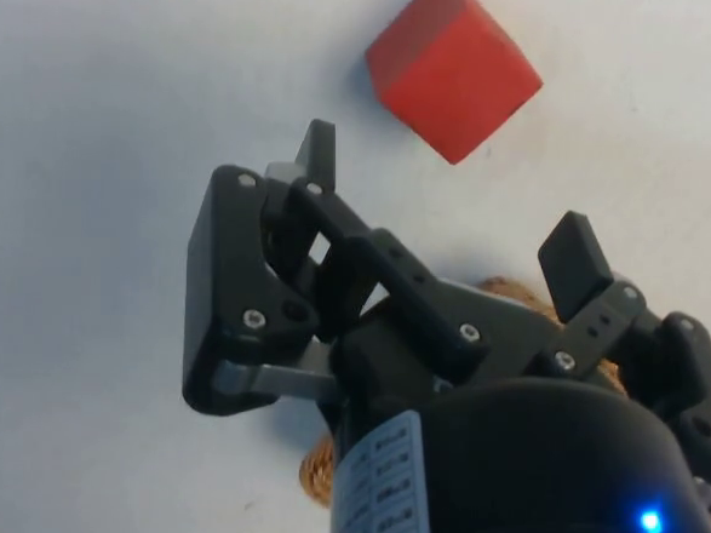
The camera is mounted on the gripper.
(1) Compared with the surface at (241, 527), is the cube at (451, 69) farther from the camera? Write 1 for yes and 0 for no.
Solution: 0
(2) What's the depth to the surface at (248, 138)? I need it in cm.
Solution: 36 centimeters
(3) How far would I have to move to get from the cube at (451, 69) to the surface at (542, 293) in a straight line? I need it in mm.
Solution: 184 millimeters
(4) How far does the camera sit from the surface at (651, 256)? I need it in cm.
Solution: 43 centimeters
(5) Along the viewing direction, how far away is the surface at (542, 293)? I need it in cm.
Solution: 44 centimeters
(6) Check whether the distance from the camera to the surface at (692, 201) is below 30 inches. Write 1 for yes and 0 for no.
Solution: 1
